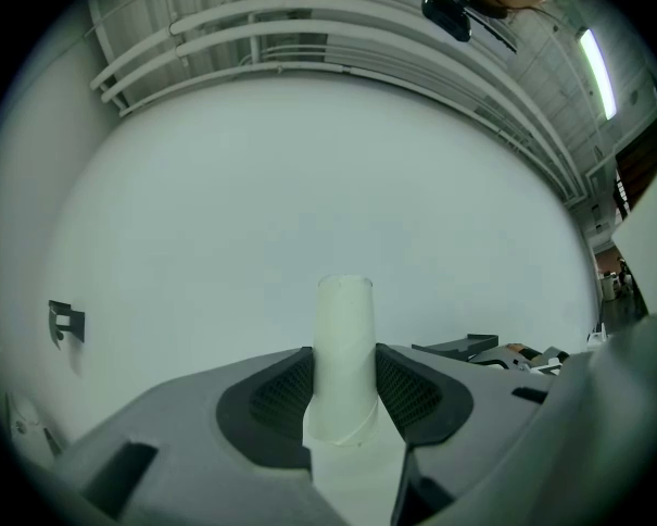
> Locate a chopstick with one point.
not in this picture
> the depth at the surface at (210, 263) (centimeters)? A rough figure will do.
33
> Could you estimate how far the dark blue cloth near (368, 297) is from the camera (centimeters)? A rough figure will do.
no dark blue cloth in this image
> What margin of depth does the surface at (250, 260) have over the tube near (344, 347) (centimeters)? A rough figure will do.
23
